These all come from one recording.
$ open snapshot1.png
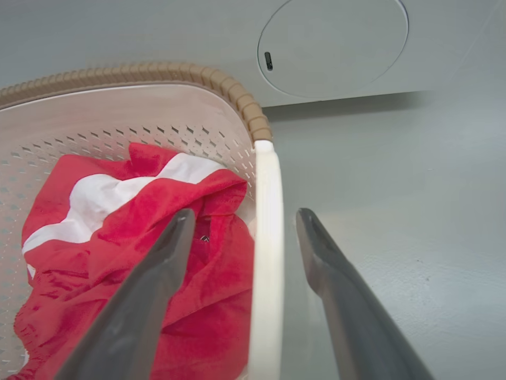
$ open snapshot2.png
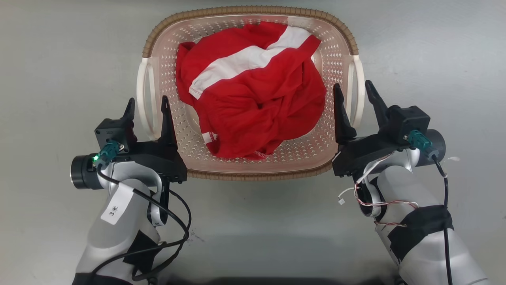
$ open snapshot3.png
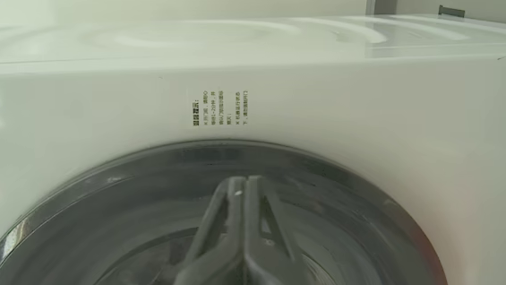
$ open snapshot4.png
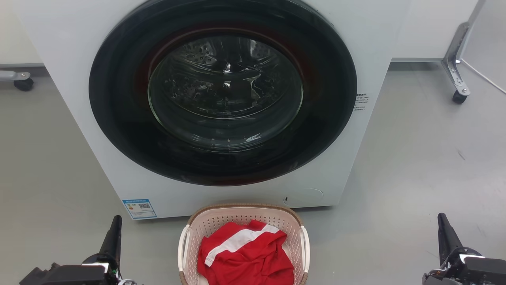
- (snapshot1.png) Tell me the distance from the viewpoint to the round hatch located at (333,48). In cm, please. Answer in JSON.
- {"value_cm": 20.7}
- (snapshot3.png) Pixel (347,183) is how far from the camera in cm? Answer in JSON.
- {"value_cm": 39.3}
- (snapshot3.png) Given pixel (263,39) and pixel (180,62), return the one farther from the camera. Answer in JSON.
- {"value": "pixel (263,39)"}
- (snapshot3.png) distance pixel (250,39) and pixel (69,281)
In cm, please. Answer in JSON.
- {"value_cm": 33.0}
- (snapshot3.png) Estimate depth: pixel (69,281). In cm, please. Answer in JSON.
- {"value_cm": 40.7}
